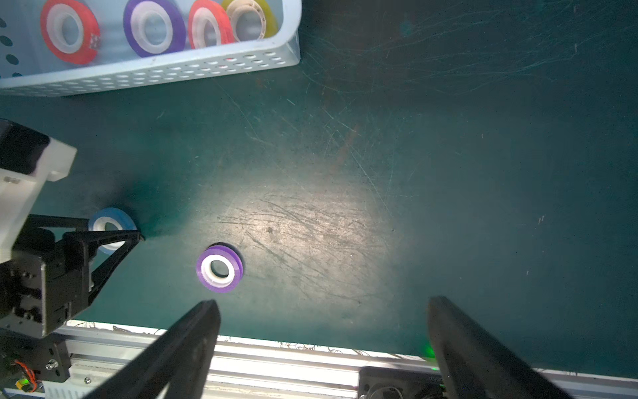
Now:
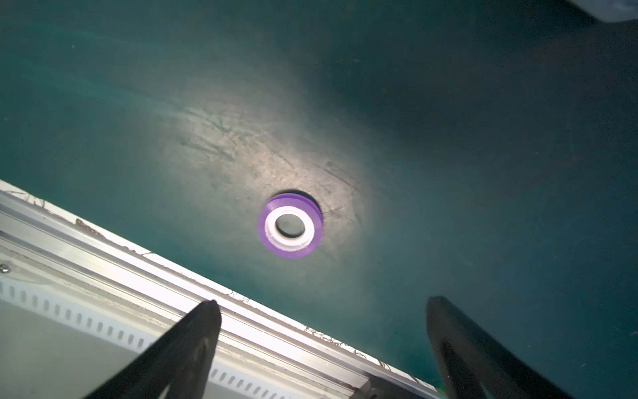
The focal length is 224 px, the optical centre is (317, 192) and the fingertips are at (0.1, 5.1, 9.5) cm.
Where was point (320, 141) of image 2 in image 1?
[205, 207]
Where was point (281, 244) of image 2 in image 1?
[221, 284]
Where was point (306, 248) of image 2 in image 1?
[235, 279]
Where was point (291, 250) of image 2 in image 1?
[228, 285]
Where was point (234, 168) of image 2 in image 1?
[173, 248]
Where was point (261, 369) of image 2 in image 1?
[269, 397]
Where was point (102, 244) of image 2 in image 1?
[132, 337]
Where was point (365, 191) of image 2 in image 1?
[249, 222]
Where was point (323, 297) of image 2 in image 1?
[272, 311]
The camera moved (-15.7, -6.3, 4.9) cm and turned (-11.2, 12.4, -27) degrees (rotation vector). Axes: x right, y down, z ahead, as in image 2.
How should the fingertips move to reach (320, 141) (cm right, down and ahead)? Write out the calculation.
Same point in image 1: (205, 207)
Lens distortion: small
Without the rotation = (205, 207) rotated by (11.2, -12.4, 27) degrees = (150, 88)
Parallax in x = 150 - 320 = -170 px
Pixels from centre = 150 - 317 = -167 px
Depth = (focal length * move right - pixels from centre * move ahead) / parallax = (224 * (-15.7) - (-167) * 4.9) / (-170) = (-3516.8 - (-818.3)) / (-170) = -2698.5 / (-170) = 15.9 cm
Right of the camera ~ 0.2 cm
Down from the camera ~ -3.4 cm
Offset = (right, down, depth) - fingertips = (0.2, -3.4, 15.9) - (0.1, 5.1, 9.5) = (0.1, -8.5, 6.4) cm
If I closed now, would that point be between the fingertips? no
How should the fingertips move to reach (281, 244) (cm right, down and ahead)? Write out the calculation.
Same point in image 1: (221, 284)
Lens distortion: small
Without the rotation = (221, 284) rotated by (11.2, -12.4, 27) degrees = (138, 177)
Parallax in x = 138 - 281 = -143 px
Pixels from centre = 138 - 317 = -179 px
Depth = (focal length * move right - pixels from centre * move ahead) / parallax = (224 * (-15.7) - (-179) * 4.9) / (-143) = (-3516.8 - (-877.1)) / (-143) = -2639.7 / (-143) = 18.5 cm
Right of the camera ~ -3.0 cm
Down from the camera ~ 4.0 cm
Offset = (right, down, depth) - fingertips = (-3.0, 4.0, 18.5) - (0.1, 5.1, 9.5) = (-3.1, -1.1, 9.0) cm
If I closed now, would that point be between the fingertips? no
